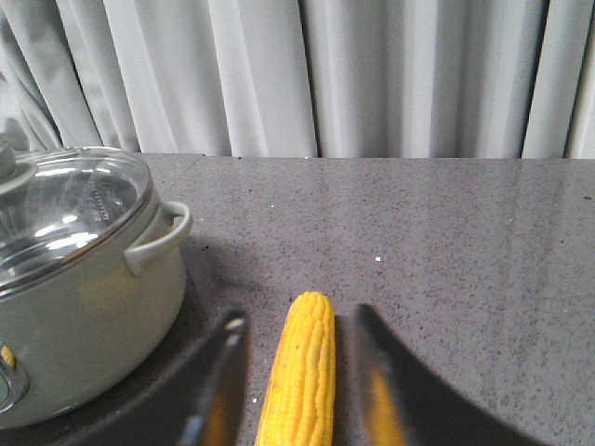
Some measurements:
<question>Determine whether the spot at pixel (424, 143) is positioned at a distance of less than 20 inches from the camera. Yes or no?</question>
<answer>No</answer>
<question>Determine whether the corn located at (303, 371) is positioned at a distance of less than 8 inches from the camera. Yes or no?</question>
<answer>No</answer>
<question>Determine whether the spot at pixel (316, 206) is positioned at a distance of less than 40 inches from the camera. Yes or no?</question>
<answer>Yes</answer>
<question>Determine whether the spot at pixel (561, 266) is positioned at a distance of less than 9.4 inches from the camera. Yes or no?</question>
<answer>No</answer>
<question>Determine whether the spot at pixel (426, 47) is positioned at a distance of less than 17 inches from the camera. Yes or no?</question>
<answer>No</answer>
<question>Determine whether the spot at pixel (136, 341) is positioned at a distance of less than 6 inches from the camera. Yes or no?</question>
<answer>No</answer>
